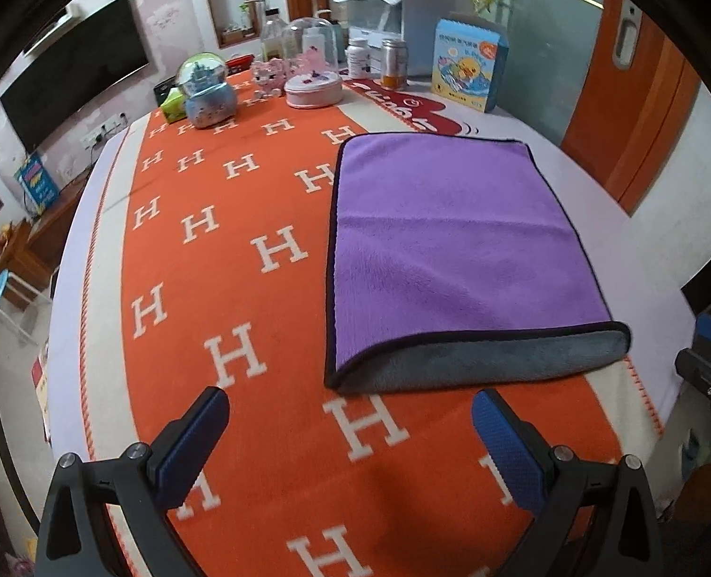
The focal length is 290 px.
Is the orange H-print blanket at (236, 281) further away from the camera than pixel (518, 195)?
No.
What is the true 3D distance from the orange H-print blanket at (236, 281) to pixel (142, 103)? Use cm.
212.5 cm.
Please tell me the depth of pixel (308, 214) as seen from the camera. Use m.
0.295 m.
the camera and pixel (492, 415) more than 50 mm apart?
Yes.
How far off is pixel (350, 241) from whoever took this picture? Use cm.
26.6 cm.
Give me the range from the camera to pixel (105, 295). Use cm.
25.3 cm.
